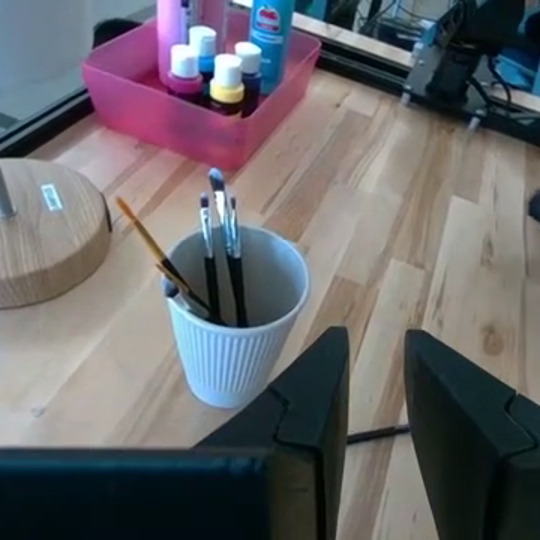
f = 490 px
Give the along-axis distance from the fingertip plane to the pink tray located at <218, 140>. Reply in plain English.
Moving straight along its axis, the tool tip reaches the level of the pink tray located at <218, 140> after 410 mm.
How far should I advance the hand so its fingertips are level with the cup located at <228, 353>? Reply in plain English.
In the pointing direction, the distance still to close between the jaws and the cup located at <228, 353> is 141 mm.
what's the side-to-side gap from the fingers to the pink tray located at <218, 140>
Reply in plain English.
The left/right gap between the gripper fingers and the pink tray located at <218, 140> measures 127 mm to the left.
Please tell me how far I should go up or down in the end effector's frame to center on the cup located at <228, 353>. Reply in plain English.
The gripper's vertical error to the cup located at <228, 353>, expressed in its own frame, is 77 mm down.
